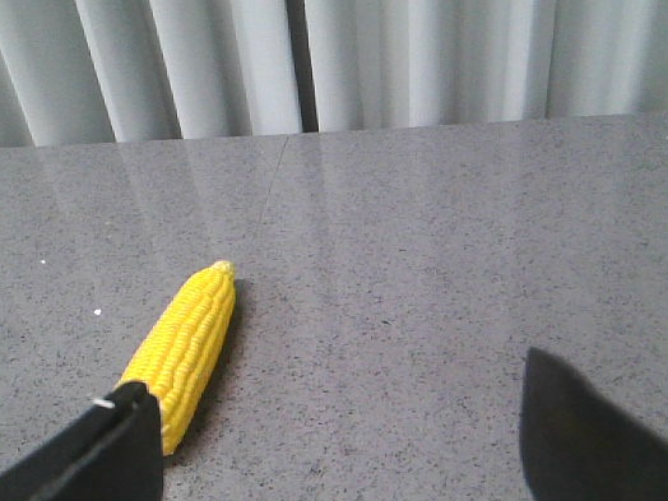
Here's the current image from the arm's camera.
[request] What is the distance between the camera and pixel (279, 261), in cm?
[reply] 54.4 cm
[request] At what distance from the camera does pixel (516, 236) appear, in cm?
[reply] 54.3 cm
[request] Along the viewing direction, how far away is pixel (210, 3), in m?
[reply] 0.725 m
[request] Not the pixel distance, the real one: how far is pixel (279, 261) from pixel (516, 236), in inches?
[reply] 8.1 in
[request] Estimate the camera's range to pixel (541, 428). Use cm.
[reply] 10.8 cm
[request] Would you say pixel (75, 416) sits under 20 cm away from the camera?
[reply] no
